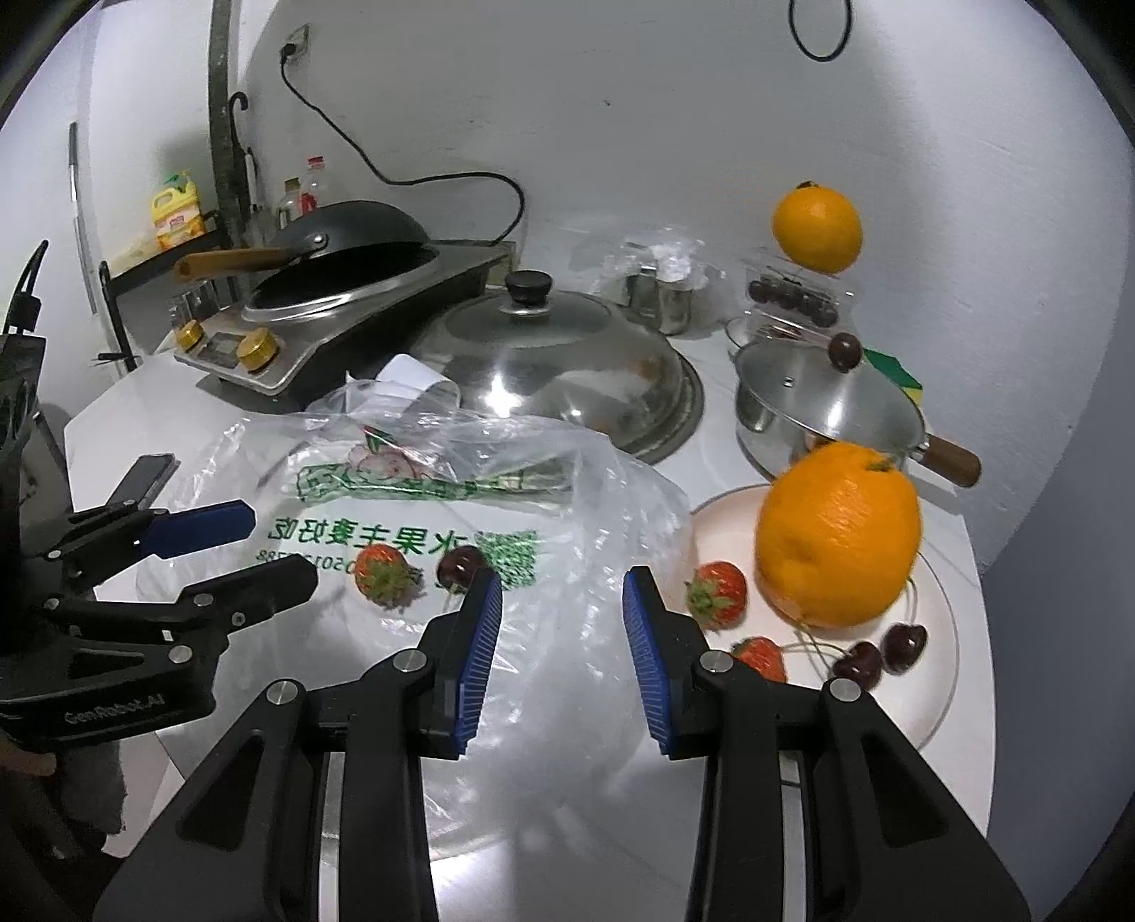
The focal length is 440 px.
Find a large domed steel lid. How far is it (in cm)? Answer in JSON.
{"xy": [546, 362], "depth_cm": 32.5}
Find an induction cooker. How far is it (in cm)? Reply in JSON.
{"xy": [333, 332], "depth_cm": 34.2}
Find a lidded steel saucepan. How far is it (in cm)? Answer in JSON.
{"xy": [823, 404], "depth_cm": 26.0}
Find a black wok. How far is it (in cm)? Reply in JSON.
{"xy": [340, 235], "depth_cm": 46.5}
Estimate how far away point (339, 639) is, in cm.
20.3
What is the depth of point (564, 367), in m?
0.325
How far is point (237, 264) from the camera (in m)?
0.320
